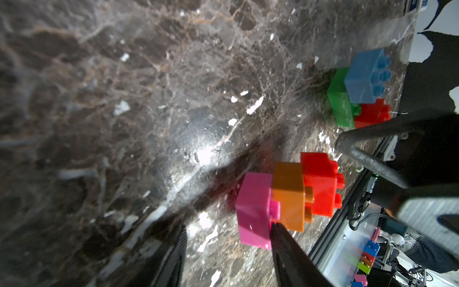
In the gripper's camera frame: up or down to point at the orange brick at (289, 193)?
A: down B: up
B
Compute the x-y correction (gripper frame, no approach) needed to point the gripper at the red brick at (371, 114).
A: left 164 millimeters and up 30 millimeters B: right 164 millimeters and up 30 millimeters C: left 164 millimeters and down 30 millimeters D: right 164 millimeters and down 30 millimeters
B
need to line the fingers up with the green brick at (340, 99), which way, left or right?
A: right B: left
A
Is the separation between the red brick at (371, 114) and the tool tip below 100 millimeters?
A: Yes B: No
B
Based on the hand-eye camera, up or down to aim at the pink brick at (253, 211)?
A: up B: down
A
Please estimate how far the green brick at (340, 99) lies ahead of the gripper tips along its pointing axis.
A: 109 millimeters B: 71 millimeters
A
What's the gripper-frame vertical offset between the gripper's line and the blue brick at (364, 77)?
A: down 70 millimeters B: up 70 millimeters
B
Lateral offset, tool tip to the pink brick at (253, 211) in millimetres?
Right 16 millimeters.
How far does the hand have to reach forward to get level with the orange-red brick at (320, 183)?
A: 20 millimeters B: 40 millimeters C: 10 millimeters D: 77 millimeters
A
